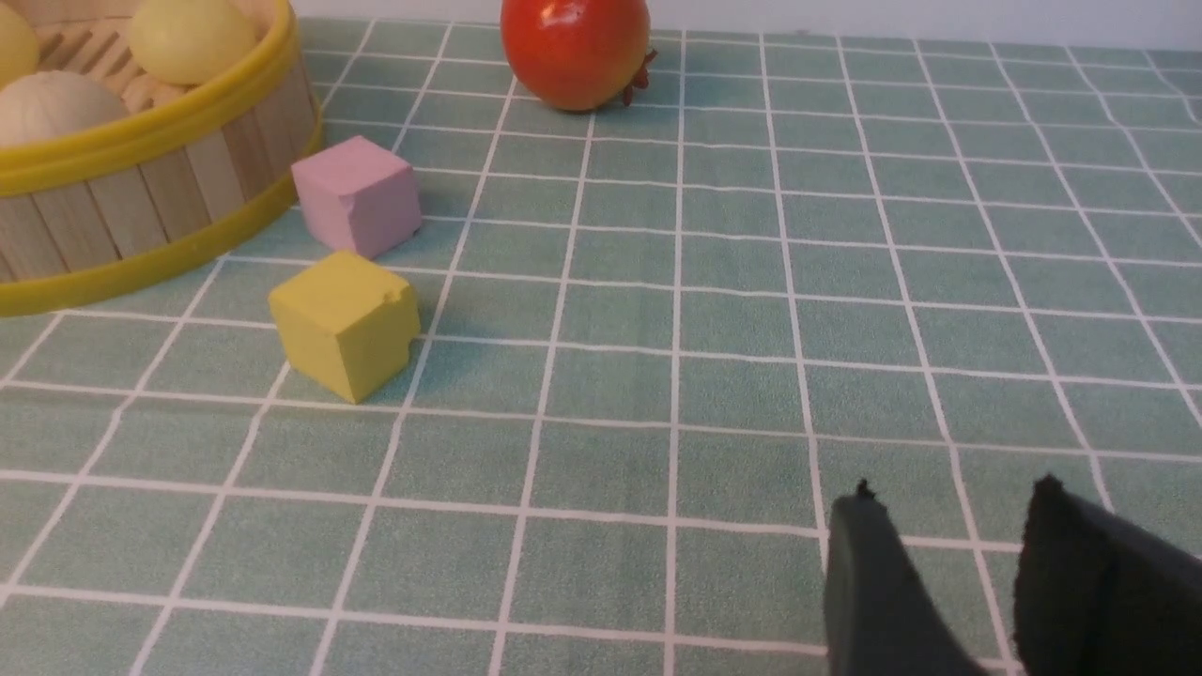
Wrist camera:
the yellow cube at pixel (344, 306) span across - 55 millimeters
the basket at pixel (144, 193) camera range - 331 millimeters
